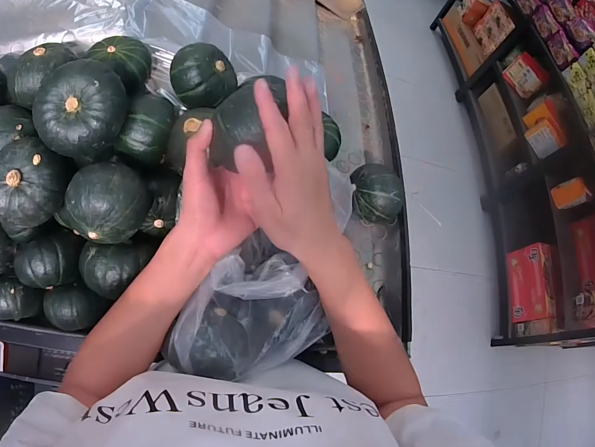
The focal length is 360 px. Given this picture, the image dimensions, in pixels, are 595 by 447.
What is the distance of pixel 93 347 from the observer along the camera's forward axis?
28.8cm

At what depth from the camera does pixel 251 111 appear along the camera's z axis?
27.6 cm

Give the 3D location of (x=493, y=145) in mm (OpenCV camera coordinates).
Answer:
(1162, -493, 1855)

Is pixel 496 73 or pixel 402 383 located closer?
pixel 402 383

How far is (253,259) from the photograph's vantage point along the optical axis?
390mm

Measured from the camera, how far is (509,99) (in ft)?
5.57

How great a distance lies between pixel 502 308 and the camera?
1.69 metres

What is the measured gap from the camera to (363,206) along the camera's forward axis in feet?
1.72

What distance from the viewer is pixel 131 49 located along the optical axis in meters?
0.37

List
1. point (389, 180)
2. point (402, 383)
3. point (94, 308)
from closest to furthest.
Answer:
point (402, 383)
point (94, 308)
point (389, 180)

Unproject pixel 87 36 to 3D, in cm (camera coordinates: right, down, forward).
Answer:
(-26.8, -27.5, 38.4)

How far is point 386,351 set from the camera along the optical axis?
329mm

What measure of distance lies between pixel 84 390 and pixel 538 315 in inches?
70.91

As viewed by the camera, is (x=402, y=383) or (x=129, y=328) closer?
(x=129, y=328)

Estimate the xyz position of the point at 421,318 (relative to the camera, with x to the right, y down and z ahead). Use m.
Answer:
(0.632, 0.446, 1.674)

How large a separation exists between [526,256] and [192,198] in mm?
1732

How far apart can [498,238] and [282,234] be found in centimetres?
184.8

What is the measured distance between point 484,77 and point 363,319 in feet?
7.21

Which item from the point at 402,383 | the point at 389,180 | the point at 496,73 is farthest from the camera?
the point at 496,73

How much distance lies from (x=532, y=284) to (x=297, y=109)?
166.8cm

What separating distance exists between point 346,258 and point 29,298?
384 mm

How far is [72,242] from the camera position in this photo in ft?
1.16

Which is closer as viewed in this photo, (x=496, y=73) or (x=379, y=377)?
(x=379, y=377)
